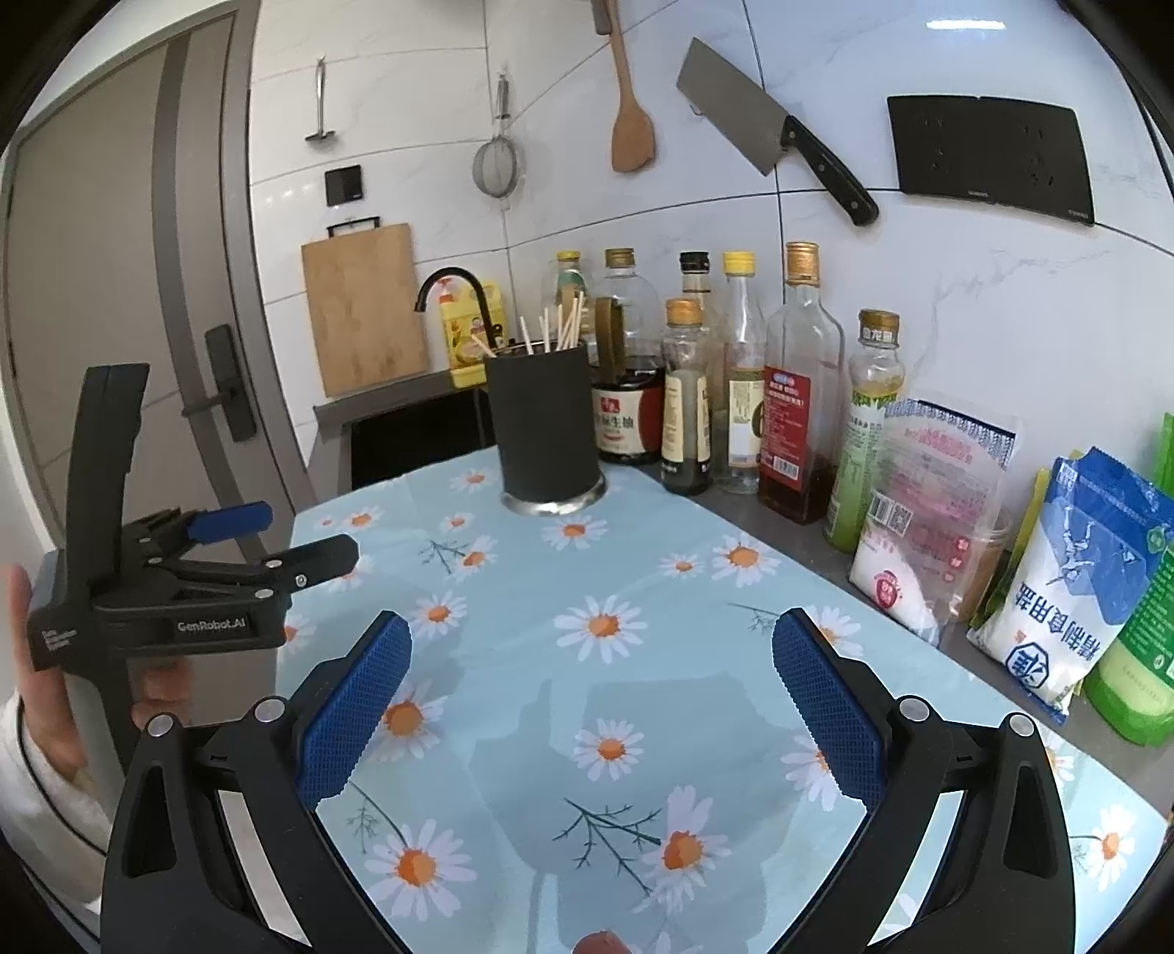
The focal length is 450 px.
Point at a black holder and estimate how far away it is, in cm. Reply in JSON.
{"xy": [540, 395], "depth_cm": 41.4}
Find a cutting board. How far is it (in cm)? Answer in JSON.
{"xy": [360, 276], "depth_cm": 82.6}
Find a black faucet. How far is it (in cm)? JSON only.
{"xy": [442, 273], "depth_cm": 76.9}
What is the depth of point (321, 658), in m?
0.295
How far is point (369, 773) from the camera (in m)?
0.210
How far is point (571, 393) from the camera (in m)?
0.427
